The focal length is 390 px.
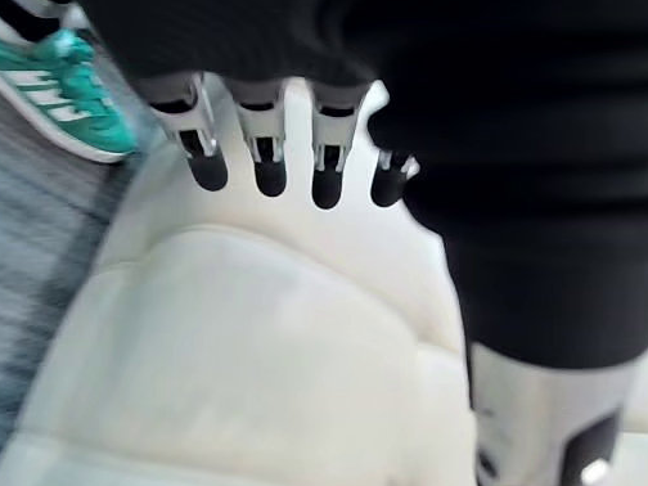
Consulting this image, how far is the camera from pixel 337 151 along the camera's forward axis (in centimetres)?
17.6

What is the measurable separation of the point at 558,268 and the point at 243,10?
59 millimetres

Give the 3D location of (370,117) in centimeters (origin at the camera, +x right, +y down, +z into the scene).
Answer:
(0.8, -2.1, 6.7)

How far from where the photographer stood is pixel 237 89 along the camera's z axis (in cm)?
12.5

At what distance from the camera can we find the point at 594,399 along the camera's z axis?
2.31 inches

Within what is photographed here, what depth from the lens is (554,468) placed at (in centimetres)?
6.7

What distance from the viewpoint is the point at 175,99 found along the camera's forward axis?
0.381ft

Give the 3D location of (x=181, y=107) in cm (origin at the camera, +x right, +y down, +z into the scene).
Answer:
(-4.4, -4.2, 12.6)

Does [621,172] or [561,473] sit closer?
[621,172]

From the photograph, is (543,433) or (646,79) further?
(543,433)

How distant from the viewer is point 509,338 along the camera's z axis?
0.194ft

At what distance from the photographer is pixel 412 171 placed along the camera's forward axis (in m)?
0.168

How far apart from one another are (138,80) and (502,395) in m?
0.099

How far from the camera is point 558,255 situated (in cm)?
4.9

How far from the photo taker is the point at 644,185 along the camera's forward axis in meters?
0.046

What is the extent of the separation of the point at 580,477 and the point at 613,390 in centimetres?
2.2

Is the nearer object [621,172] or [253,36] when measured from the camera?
[621,172]

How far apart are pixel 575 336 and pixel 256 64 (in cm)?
7.2

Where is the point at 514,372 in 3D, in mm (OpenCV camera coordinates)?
(31, 21, 61)
